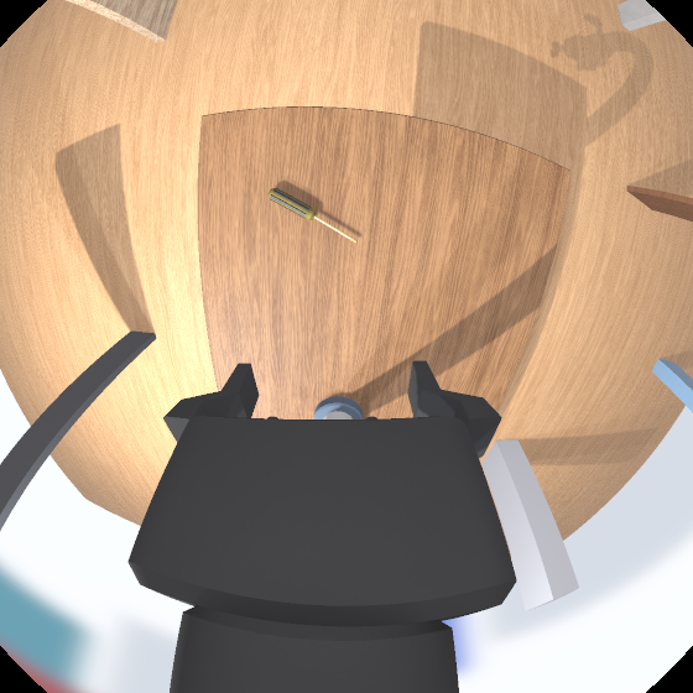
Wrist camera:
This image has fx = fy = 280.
I'd like the distance from the camera to the screwdriver at [300, 208]. (in inches)
Answer: About 13.0 inches
Can you estimate how far the spot at pixel [566, 368] is from the screwdriver at [300, 208] in inches?
Answer: About 72.2 inches
Distance of the spot at pixel [110, 209] from the lens in inches?
Answer: About 40.0 inches
Tell me the distance from the viewpoint to the spot at pixel [261, 244]. (in inches)
Answer: About 14.5 inches
Distance of the spot at pixel [329, 27] from the lens in inches?
Answer: About 25.1 inches
What distance is the spot at pixel [603, 185] from the camera at in inches?
Answer: About 34.2 inches
Estimate how far the spot at pixel [110, 209] lies from the spot at pixel [261, 244] in the physical scene. (in inches)
Answer: About 56.1 inches
Roughly how far is the spot at pixel [551, 254] from the spot at pixel [329, 27] in the actual scene in inches?
Answer: About 50.0 inches
